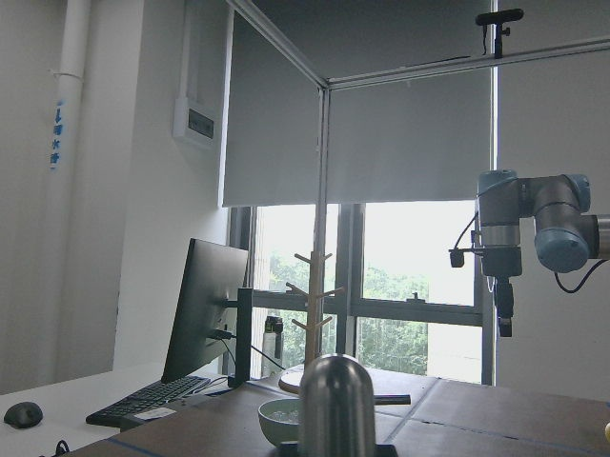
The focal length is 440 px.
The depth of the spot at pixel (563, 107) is 2.2 metres.
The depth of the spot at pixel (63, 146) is 2.4 metres.
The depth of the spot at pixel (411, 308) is 2.6 metres.
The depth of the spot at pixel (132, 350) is 2.3 metres.
